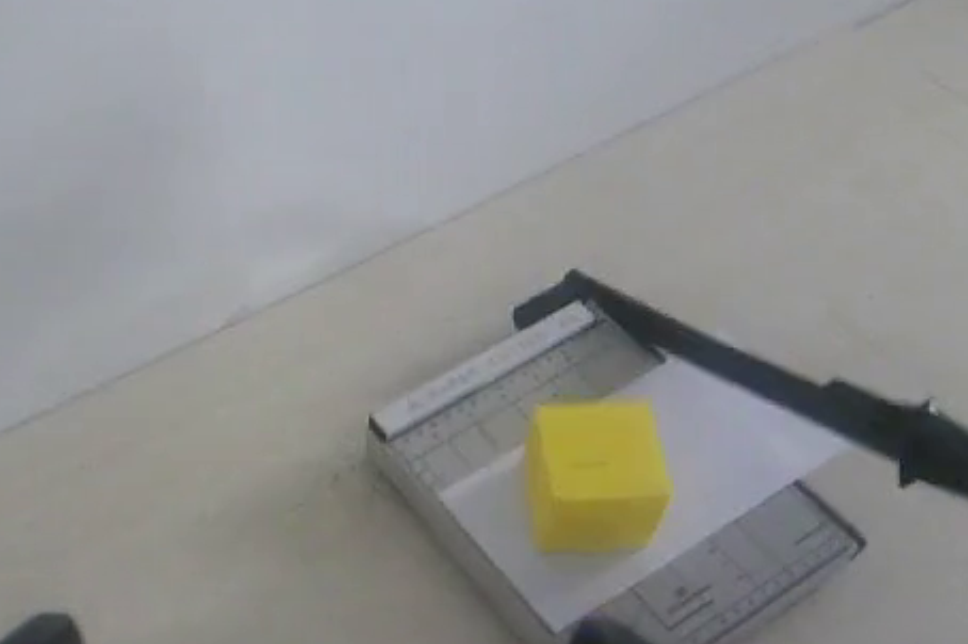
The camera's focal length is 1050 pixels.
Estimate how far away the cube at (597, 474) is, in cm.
57.9
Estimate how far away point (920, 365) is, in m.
0.68
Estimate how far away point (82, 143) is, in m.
0.55
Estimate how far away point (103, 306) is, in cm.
64.7
